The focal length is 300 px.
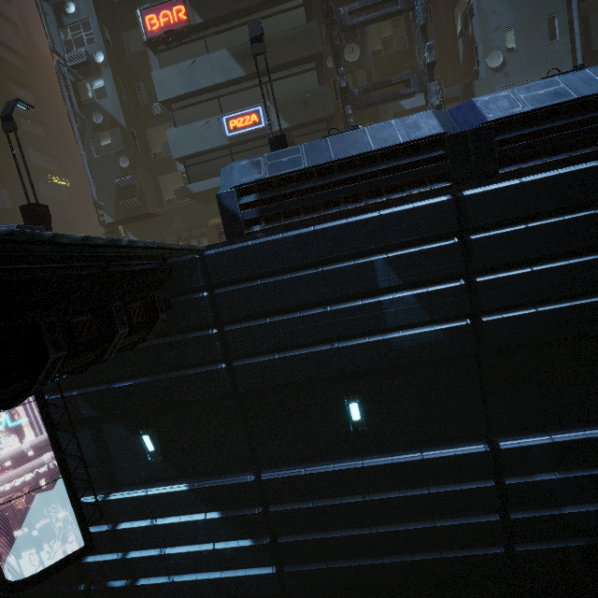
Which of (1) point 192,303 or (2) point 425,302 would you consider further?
(1) point 192,303

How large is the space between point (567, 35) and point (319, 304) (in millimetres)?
22394

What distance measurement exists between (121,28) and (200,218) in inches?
487

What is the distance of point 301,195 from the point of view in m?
7.42

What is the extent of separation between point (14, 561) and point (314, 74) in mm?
22166

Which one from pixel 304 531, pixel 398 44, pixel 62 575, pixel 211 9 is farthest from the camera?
pixel 398 44

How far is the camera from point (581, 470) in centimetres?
713

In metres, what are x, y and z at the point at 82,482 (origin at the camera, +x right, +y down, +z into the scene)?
(-6.30, 5.34, 8.70)

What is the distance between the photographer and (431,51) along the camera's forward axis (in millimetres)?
15289

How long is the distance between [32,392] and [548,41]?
26.5 meters

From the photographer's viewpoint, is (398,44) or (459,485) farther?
(398,44)

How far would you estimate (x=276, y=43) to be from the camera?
1513 cm

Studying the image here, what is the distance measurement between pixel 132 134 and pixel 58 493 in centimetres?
1880

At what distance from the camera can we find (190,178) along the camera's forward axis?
16.8 m

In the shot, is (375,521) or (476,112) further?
(375,521)

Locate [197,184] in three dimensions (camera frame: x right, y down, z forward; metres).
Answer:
(-5.59, -6.32, 16.50)

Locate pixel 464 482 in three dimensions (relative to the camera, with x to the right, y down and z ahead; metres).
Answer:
(4.14, 4.59, 7.47)

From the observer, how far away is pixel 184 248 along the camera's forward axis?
652 cm

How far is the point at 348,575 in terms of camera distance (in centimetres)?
806

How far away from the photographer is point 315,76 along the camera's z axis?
50.9ft

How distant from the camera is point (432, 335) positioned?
695cm

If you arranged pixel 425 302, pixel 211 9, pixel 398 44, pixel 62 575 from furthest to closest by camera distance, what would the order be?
pixel 398 44
pixel 211 9
pixel 62 575
pixel 425 302

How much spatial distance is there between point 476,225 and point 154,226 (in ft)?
64.1
